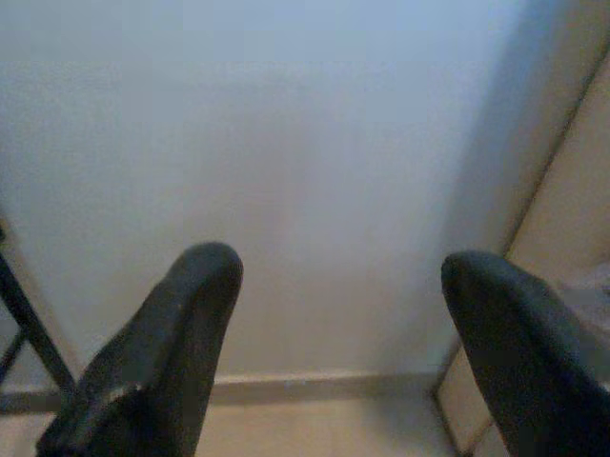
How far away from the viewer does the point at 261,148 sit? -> In this image, the depth of the point at 261,148 is roughly 49.8 cm.
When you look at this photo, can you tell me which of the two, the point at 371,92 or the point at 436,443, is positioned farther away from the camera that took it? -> Comparing how far the point at 371,92 and the point at 436,443 are from the camera, the farther is the point at 436,443.
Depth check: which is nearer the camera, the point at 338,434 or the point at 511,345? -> Out of the point at 338,434 and the point at 511,345, closest to the camera is the point at 511,345.
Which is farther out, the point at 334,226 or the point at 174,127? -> Between the point at 334,226 and the point at 174,127, the one lying at greater depth is the point at 334,226.
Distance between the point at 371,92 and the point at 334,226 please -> As the crow flies, the point at 371,92 to the point at 334,226 is 19.9 cm.
